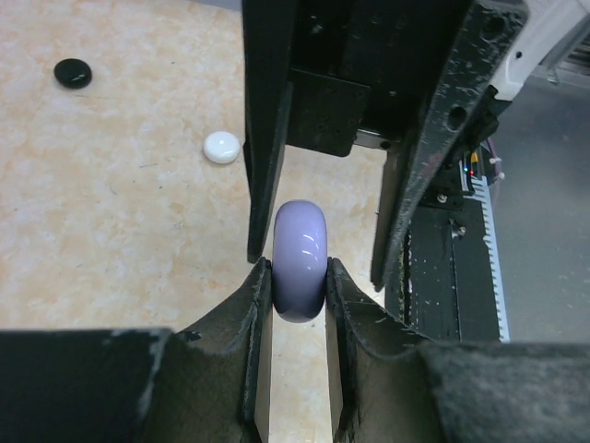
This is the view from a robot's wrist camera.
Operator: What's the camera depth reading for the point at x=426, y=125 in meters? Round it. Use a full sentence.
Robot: The range from the camera to the point at x=426, y=125 is 0.14 m.
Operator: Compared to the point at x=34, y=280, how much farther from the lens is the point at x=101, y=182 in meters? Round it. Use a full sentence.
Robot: In this image, the point at x=101, y=182 is behind the point at x=34, y=280 by roughly 0.07 m.
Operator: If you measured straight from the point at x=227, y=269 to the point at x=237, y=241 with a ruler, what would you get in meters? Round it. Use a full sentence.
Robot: Measured in 3D, the distance from the point at x=227, y=269 to the point at x=237, y=241 is 0.04 m.
